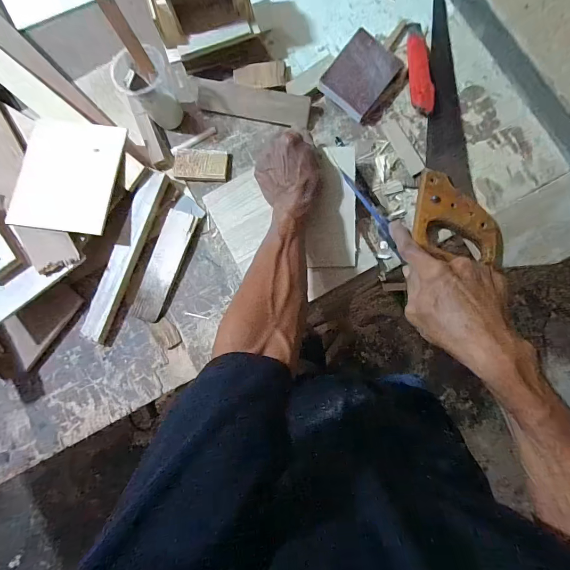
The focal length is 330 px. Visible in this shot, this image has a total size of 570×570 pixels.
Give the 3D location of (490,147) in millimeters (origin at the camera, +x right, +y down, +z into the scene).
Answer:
(298, -199, 474)

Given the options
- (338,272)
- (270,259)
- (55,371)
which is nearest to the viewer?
(270,259)

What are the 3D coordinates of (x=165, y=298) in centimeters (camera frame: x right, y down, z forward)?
(-17.6, 2.0, 48.4)

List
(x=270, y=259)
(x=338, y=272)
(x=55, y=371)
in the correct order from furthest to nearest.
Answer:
(x=55, y=371), (x=338, y=272), (x=270, y=259)

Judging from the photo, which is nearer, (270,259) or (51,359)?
(270,259)

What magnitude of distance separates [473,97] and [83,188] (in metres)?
0.581

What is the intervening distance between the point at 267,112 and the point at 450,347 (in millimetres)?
429

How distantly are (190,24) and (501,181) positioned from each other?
1.636 feet

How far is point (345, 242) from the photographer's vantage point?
45.0 cm

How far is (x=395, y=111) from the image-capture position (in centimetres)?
49.4

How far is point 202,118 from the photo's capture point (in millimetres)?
518

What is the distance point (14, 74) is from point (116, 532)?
68.1 centimetres

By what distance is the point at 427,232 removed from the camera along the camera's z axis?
444mm

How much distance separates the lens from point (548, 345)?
4.094ft

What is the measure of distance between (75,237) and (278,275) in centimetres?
32.9

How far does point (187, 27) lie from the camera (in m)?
0.481

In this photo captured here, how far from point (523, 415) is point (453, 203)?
0.294m

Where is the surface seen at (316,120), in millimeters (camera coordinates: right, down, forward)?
(48, -250, 500)

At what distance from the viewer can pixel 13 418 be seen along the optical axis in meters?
0.499

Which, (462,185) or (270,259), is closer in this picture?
(270,259)

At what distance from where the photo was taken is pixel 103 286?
479 millimetres

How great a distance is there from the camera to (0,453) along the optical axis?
0.493 m

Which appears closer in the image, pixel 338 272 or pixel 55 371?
pixel 338 272
